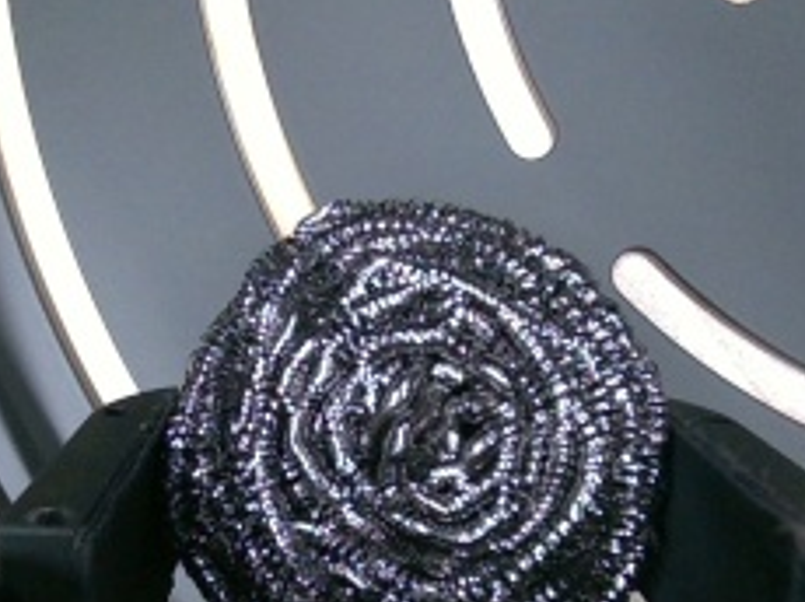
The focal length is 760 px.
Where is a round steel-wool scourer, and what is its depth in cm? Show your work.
Pixel: (418, 421)
Edge pixels: (185, 380), (650, 535)
Apparent size = √((650 - 185)² + (535 - 380)²) = 490 px
Real size ≈ 4.9 cm
Distance from the camera = focal length · real size / apparent size = 760 · 4.9 / 490 = 7.6 cm
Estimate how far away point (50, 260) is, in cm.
12.8
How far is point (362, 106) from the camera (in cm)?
12.3
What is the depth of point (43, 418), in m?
0.128
